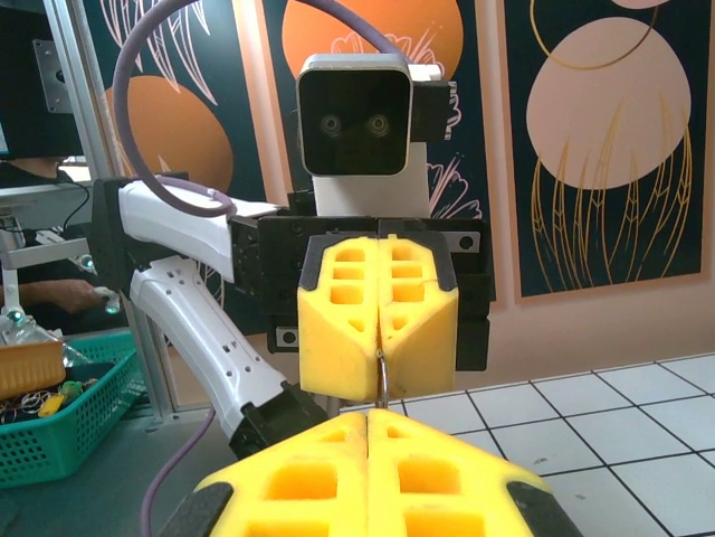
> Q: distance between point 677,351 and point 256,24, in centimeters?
87.1 centimeters.
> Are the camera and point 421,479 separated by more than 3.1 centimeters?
Yes.
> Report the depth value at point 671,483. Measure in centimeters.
44.7 centimeters.
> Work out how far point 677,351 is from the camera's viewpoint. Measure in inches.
29.9 inches.
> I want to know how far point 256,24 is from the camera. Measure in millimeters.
637 millimeters.
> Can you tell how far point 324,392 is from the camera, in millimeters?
130 millimeters.
